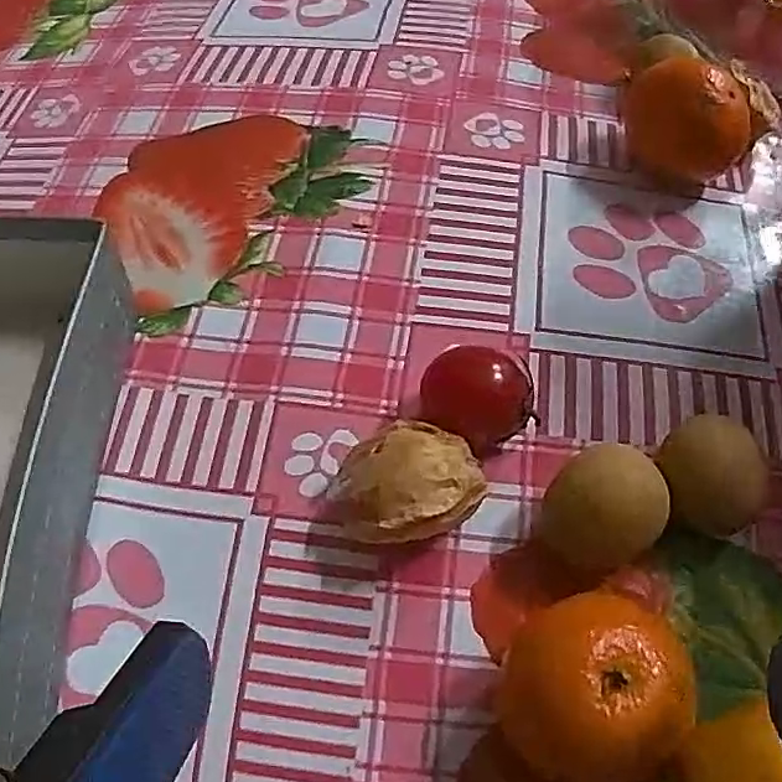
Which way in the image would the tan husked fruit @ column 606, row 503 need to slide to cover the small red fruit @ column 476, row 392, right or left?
left

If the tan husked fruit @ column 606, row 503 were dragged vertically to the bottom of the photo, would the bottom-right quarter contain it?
yes

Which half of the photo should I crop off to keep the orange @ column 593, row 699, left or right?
left

